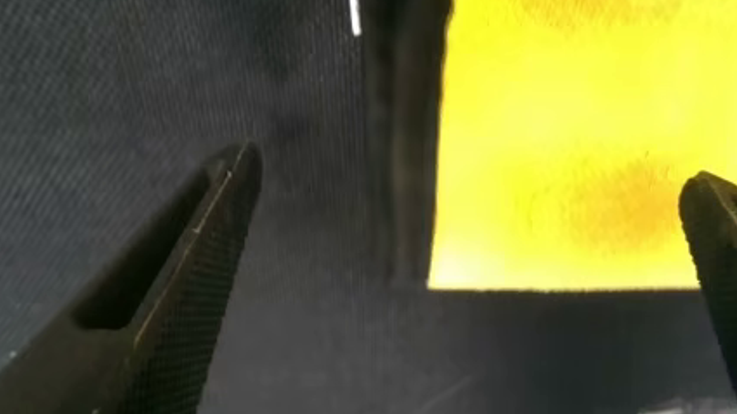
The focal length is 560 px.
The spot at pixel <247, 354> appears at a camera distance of 18 cm.
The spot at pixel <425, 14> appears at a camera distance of 13 cm.
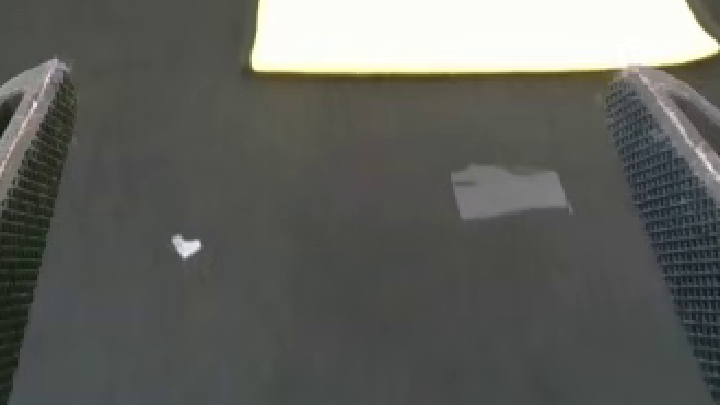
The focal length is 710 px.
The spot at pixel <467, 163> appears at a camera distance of 42 cm.
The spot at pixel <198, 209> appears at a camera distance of 39 cm.
